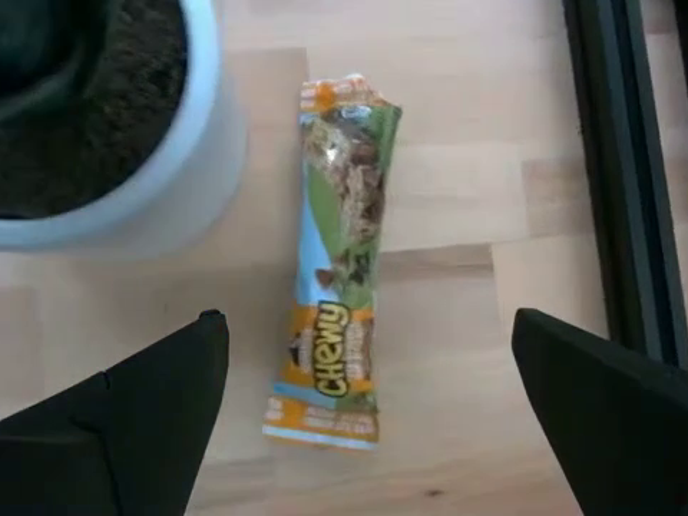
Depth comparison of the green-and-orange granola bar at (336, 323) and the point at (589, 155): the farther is the point at (589, 155).
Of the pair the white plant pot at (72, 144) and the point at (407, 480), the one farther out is the point at (407, 480).
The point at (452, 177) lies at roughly 7.7 in from the camera.
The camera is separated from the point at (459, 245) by 7.7 in.
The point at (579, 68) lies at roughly 7.9 in from the camera.
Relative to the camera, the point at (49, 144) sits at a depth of 4.4 in.
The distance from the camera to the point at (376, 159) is 6.8 in.
